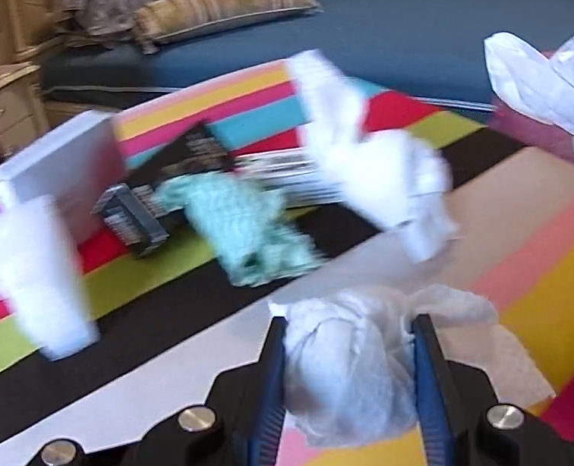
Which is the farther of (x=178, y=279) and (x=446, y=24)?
(x=446, y=24)

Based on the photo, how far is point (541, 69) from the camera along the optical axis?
0.551 ft

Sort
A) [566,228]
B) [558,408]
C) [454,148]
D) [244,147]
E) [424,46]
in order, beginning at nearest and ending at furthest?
[558,408]
[566,228]
[454,148]
[244,147]
[424,46]

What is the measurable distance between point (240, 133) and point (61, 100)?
1.601 meters

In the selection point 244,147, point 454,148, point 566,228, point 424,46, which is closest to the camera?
point 566,228

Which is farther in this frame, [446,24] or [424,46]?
[446,24]

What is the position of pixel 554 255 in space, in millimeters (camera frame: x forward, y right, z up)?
(220, 141, -13)

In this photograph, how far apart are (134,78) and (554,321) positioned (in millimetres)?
1400

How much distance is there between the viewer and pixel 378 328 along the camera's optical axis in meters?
0.108

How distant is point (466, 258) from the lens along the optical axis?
229 mm

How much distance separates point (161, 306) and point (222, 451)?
167 mm

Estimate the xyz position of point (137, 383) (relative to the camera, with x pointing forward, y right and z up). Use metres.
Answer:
(0.196, -0.069, -0.067)

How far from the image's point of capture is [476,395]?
8.2 centimetres

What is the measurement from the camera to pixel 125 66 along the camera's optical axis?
134.0 centimetres

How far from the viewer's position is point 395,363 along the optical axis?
0.344 feet

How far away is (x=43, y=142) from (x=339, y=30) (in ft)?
3.474

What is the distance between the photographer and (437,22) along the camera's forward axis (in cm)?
115.8

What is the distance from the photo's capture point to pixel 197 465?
0.236 feet

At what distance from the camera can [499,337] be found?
0.124m

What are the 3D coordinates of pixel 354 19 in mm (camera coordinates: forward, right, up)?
(1273, 187, 631)

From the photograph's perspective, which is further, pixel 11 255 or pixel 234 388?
pixel 11 255

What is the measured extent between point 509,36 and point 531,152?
0.513 feet

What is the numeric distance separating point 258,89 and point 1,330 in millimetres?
341
